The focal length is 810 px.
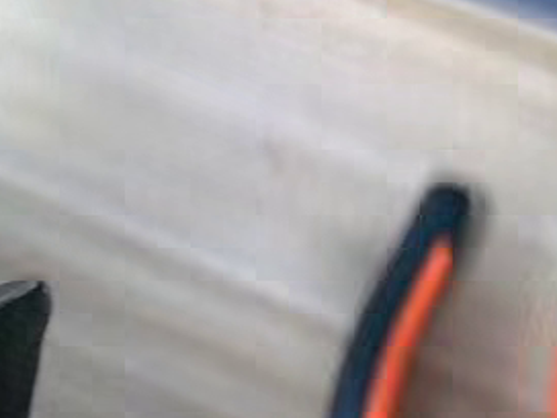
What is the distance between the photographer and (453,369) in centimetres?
17.9

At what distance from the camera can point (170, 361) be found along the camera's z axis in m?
0.179

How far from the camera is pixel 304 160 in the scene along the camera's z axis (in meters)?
0.201

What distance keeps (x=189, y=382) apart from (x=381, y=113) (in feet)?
0.272

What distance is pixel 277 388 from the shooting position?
6.96 inches

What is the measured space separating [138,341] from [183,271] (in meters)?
0.019

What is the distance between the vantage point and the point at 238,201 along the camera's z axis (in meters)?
0.196

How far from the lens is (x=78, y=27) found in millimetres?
216

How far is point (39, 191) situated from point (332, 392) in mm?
86

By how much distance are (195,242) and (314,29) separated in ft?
0.222

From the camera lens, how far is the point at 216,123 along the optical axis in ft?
0.671

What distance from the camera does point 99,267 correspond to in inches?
7.41

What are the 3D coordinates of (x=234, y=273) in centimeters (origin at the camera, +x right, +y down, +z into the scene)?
(-1.1, 1.5, 18.8)

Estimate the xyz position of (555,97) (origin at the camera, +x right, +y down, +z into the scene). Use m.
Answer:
(0.070, -0.028, 0.209)

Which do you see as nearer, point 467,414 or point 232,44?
point 467,414

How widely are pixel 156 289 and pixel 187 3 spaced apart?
8.2cm

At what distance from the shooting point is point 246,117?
8.08 inches

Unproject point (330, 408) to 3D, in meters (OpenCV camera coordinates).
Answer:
(0.010, 0.041, 0.164)

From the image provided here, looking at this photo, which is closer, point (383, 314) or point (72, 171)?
point (383, 314)

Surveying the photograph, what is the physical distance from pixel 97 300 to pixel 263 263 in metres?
0.040
